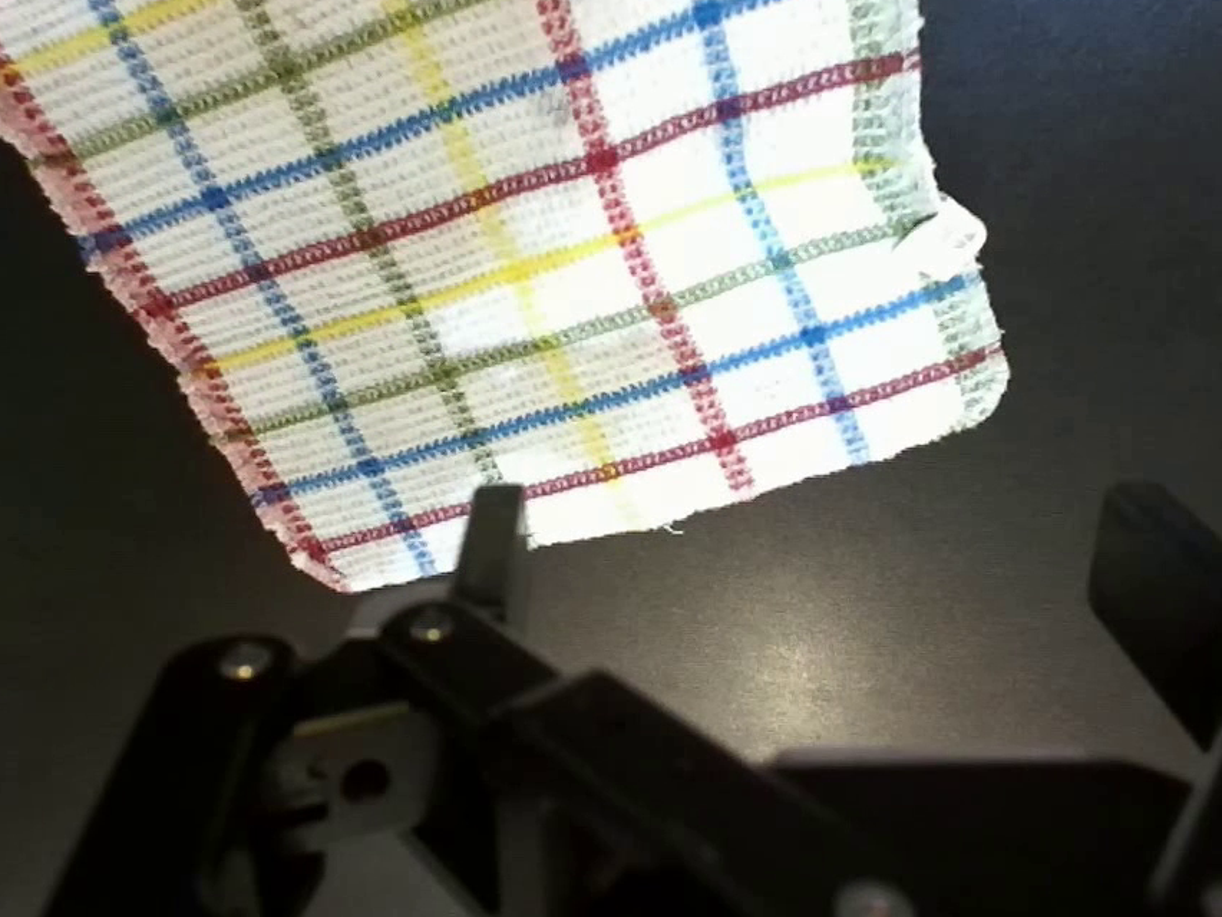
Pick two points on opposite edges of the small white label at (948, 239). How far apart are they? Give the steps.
True size ≈ 2.4 cm
Edge pixels: (918, 270), (973, 216)
Apparent size = √((973 - 918)² + (270 - 216)²) = 77 px
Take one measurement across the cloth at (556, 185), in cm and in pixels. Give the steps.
True size ≈ 27.8 cm
Edge pixels: (105, 282), (917, 109)
Apparent size = √((917 - 105)² + (282 - 109)²) = 830 px
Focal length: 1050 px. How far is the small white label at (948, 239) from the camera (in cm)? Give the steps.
Distance from the camera = focal length · true size / apparent size = 1050 · 2.4 / 77 = 32.7 cm
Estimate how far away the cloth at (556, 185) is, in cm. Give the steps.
Distance from the camera = focal length · true size / apparent size = 1050 · 27.8 / 830 = 35.2 cm
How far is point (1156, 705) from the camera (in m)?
0.45
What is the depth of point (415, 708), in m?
0.11
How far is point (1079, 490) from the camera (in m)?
0.39
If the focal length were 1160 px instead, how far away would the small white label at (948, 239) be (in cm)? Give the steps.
Distance from the camera = focal length · true size / apparent size = 1160 · 2.4 / 77 = 36.2 cm
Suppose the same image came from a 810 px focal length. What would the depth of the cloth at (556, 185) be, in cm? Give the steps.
Distance from the camera = focal length · true size / apparent size = 810 · 27.8 / 830 = 27.1 cm
